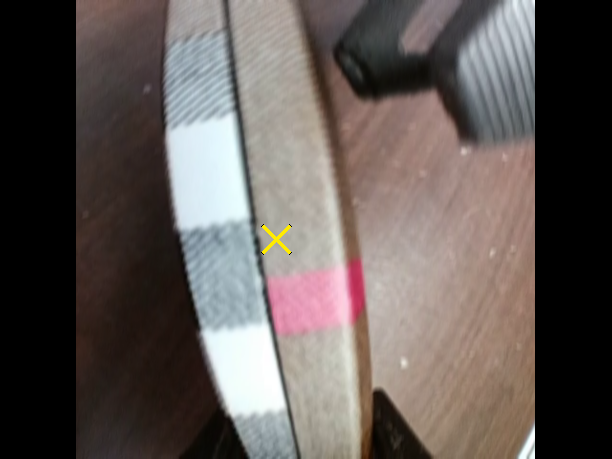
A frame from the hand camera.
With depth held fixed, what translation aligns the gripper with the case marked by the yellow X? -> 5 mm to the left, 67 mm up
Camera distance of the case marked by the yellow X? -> Approximately 46 mm
